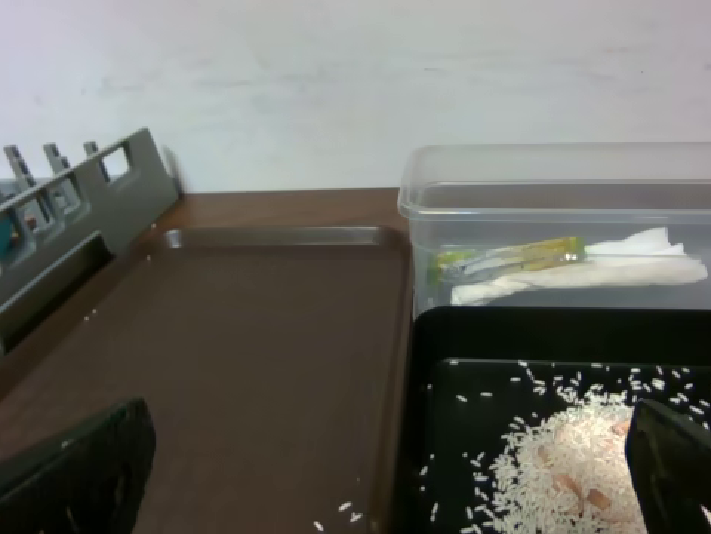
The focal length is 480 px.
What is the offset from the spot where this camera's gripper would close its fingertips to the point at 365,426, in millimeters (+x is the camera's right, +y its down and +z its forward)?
(1, 63, 200)

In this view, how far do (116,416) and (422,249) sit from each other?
10.60 inches

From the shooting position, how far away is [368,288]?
421mm

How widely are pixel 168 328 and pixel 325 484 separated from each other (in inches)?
8.17

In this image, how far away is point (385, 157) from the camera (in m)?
0.597

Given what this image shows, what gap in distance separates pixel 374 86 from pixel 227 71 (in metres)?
0.174

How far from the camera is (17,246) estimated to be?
41.8cm

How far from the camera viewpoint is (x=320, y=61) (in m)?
0.550

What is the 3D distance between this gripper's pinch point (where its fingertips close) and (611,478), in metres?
0.213

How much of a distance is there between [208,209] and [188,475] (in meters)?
0.391

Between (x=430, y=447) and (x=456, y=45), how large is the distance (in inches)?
16.83

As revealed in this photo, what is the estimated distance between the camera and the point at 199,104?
0.598 metres

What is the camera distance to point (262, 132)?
0.605m

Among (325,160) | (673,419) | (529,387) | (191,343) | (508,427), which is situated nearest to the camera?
(673,419)

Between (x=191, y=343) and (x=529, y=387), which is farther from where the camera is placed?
(x=191, y=343)

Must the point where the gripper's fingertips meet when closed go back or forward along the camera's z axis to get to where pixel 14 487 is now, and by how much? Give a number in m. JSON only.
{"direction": "back", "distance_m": 0.027}

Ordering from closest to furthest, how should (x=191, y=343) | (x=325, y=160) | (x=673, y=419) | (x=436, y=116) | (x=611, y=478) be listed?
(x=673, y=419) < (x=611, y=478) < (x=191, y=343) < (x=436, y=116) < (x=325, y=160)

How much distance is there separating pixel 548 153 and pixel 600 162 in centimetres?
5.8

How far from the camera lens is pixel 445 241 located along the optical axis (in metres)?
0.332

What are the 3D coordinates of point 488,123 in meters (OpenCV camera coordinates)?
(0.156, -0.168, 0.556)

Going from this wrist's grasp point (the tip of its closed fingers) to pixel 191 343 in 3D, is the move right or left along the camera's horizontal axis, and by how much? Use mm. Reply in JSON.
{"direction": "left", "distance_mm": 133}

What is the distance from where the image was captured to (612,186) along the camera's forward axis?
1.447ft

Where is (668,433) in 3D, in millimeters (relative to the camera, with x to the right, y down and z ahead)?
(54, 29, 79)

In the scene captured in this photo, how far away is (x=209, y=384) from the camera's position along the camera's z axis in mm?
342

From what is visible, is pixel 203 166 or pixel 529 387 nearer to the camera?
pixel 529 387

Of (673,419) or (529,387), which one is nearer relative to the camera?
(673,419)

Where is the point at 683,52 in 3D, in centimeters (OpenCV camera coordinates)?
(34.8, -22.7, 48.5)
